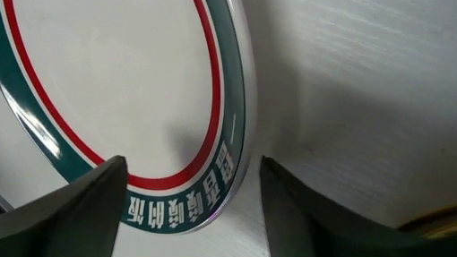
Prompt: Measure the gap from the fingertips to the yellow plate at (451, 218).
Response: 93 millimeters

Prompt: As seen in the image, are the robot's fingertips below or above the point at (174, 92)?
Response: below

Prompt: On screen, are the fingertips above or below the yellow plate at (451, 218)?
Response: above

